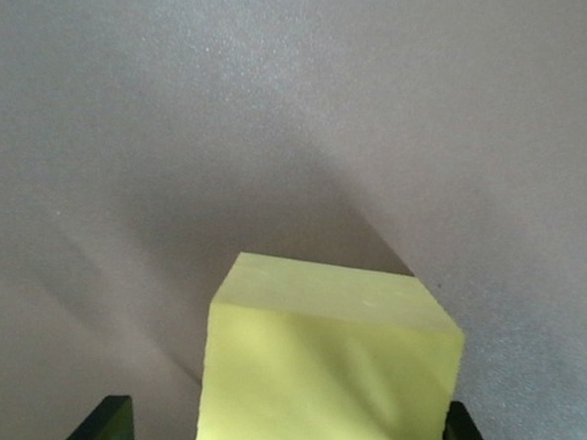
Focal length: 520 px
the spot at (501, 416) distance from lens - 19.0 centimeters
the spot at (161, 403) distance from viewpoint - 19.4 centimeters
the spot at (37, 371) z distance from camera - 19.4 centimeters
